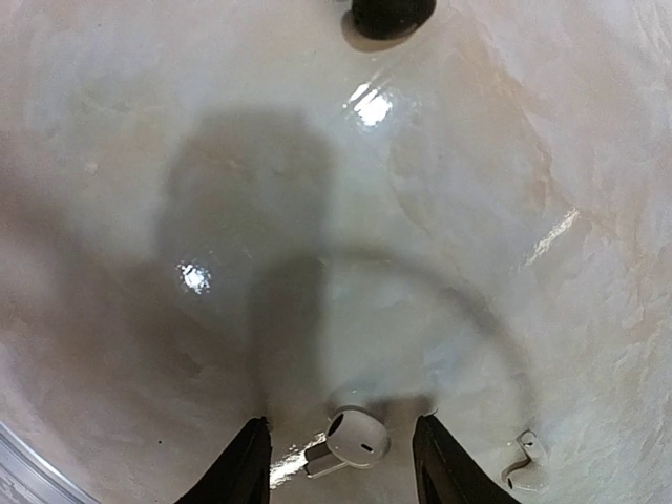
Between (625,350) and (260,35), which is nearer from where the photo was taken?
(260,35)

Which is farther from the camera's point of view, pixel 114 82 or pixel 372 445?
pixel 372 445

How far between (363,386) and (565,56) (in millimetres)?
108

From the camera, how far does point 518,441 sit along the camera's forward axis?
0.350ft

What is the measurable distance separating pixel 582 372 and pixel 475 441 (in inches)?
1.79

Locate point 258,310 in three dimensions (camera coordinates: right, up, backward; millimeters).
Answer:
(-19, -15, -86)

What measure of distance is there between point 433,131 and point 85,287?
0.10m

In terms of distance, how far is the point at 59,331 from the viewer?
0.276 feet

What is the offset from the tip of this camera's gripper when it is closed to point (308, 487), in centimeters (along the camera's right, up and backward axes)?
(-1.1, -2.9, -1.1)

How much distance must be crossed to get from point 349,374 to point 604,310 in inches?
3.42

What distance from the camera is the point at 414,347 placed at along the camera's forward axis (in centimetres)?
9.2

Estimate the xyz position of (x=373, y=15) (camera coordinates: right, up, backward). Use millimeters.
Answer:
(7, 47, -61)

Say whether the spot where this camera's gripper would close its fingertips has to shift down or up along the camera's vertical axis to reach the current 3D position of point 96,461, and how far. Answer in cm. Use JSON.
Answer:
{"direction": "down", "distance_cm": 2.8}

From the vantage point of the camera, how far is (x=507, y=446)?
0.11 meters

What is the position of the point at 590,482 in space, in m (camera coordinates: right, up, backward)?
(0.129, -0.119, -0.124)

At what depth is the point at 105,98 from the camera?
0.07m

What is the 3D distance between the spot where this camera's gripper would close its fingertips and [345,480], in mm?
28

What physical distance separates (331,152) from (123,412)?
0.330 ft

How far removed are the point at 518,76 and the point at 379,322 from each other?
7.3cm

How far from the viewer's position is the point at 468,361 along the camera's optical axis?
95 mm

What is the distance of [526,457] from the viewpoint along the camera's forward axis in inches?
4.33

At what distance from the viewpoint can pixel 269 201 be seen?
80 millimetres

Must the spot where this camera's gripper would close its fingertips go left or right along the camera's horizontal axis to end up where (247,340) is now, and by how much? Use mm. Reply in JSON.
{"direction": "left", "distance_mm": 24}

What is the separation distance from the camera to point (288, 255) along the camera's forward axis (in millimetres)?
83
